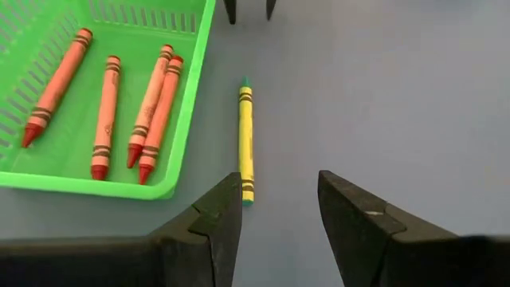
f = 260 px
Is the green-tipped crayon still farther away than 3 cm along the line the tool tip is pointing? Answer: Yes.
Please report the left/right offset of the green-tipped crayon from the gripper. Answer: 1.5 cm to the left.
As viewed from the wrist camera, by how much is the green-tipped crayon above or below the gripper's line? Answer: 0.2 cm up.
